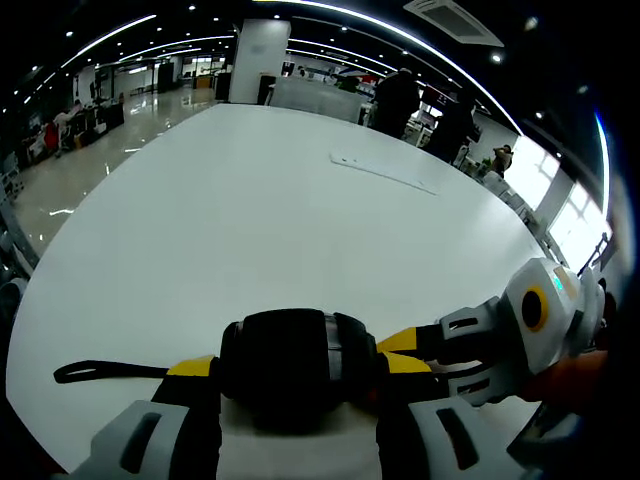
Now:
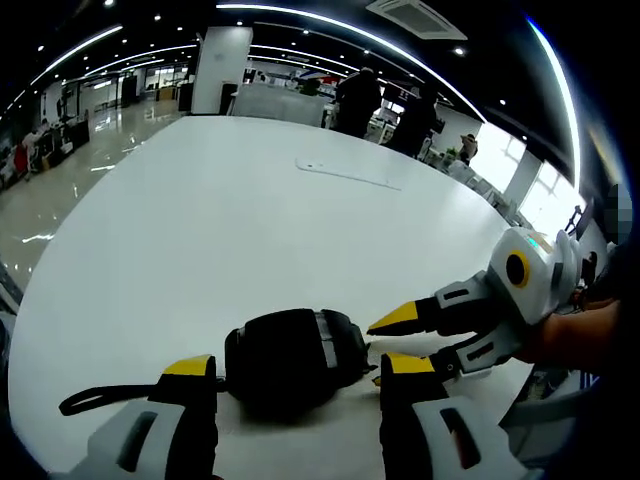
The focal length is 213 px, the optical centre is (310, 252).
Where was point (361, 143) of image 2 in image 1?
[398, 144]
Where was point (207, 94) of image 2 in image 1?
[245, 84]
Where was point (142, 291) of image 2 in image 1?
[155, 272]
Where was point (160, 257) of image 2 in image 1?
[178, 240]
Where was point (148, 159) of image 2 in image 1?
[179, 142]
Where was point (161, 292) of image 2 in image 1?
[174, 275]
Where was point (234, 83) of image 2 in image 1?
[272, 75]
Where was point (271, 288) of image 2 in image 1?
[289, 283]
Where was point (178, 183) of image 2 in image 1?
[206, 168]
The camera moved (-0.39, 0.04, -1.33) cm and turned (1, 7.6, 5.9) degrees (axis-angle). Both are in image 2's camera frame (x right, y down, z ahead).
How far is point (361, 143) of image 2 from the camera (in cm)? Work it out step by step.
Match in image 1: (398, 144)
Lens distortion: too large to triangulate
Estimated depth ≈ 88.7 cm
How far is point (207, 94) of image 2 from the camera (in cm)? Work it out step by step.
Match in image 1: (245, 84)
Lens distortion: too large to triangulate
Estimated depth ≈ 384.0 cm
